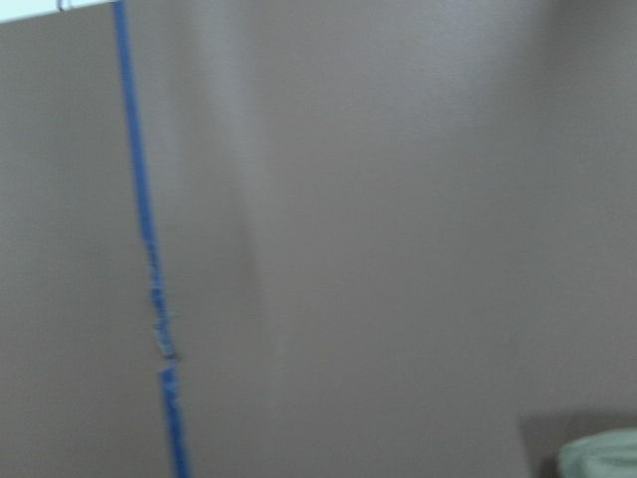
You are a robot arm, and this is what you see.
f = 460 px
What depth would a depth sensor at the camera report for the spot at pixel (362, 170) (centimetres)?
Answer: 32.9cm
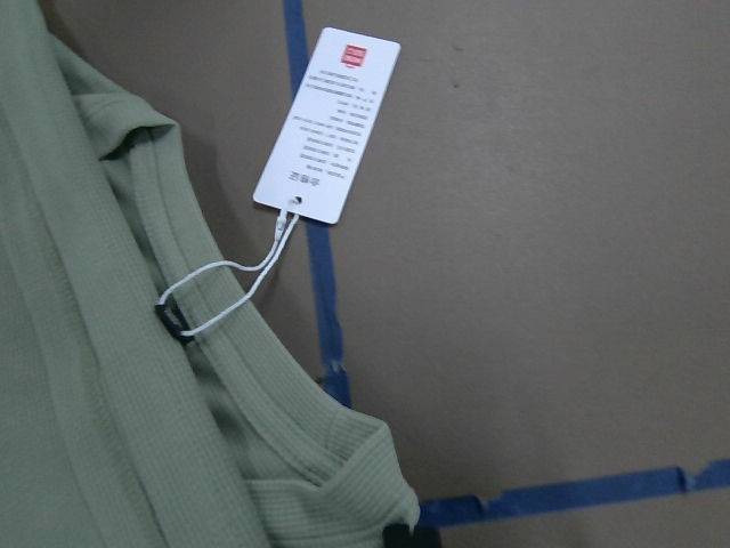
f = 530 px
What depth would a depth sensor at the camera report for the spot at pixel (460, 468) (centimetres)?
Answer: 20.1cm
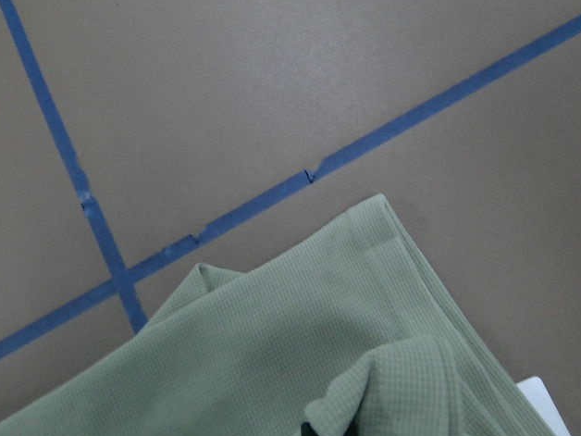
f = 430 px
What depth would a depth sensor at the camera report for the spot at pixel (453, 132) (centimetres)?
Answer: 24.9cm
